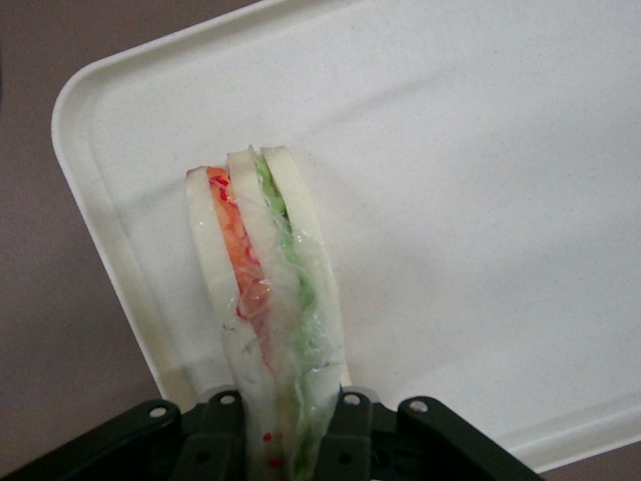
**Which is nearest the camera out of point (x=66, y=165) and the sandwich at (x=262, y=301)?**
the sandwich at (x=262, y=301)

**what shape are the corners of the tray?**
the tray corner in view is rounded.

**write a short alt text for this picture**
a black gripper reaches a plastic-wrapped sandwich lying over a pale tray.

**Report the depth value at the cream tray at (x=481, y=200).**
0.198 m

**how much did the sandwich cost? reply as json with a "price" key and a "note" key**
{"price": null, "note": "can't tell the price from the photo"}

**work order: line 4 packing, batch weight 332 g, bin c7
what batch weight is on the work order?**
332 g

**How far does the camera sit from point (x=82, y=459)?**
0.091 m

